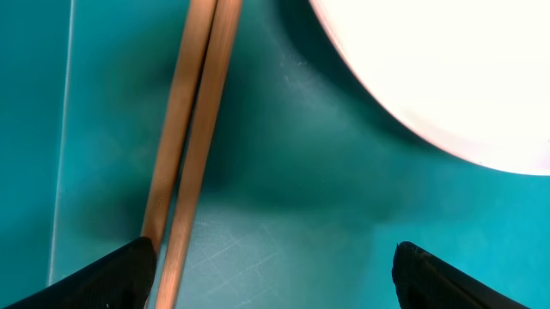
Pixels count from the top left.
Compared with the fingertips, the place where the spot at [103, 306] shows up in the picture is lower.
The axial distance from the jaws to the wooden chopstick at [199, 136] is 16mm.
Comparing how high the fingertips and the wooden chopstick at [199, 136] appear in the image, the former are lower.
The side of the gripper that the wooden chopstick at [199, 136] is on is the left.
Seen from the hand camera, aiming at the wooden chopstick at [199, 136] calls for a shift up.
